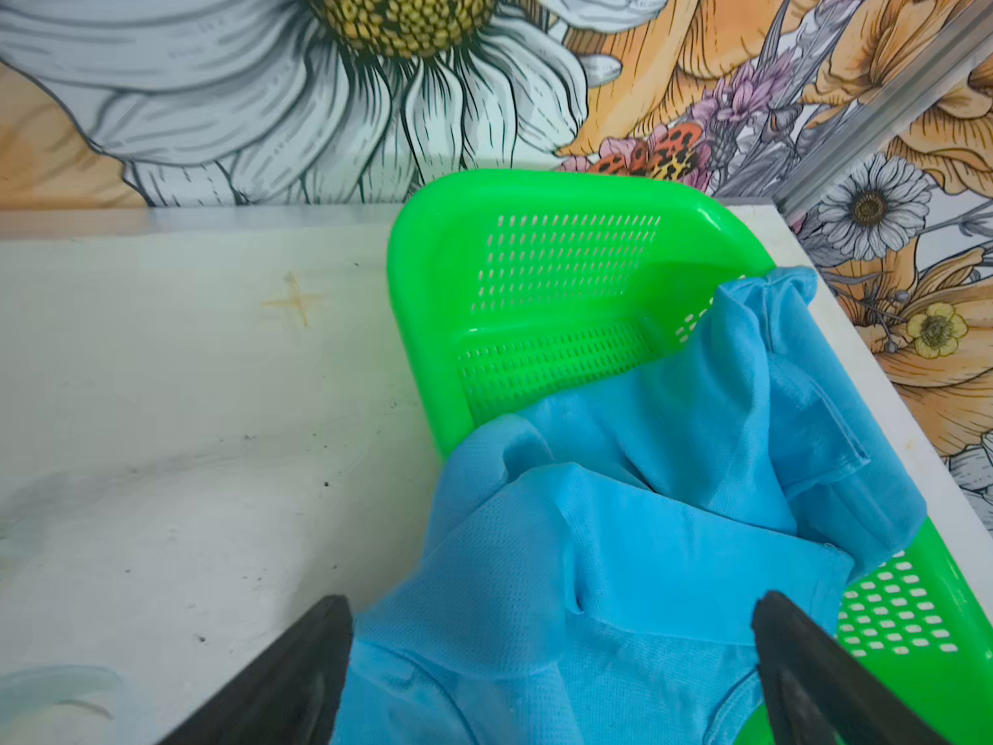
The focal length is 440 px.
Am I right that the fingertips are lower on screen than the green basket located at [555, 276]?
Yes.
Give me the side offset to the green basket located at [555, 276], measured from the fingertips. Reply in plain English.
For the fingers to line up with the green basket, the hand should shift 0.4 cm right.
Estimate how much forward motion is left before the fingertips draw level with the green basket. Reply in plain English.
Only counting the approach direction, the green basket is forward of the fingertip plane by 23.4 cm.
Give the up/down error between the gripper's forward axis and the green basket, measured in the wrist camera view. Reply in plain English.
In the tool frame, the up-or-down offset from the tool line to the green basket is 0.9 cm up.
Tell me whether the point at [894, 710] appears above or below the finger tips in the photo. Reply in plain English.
In the photo, the point at [894, 710] is below the finger tips.
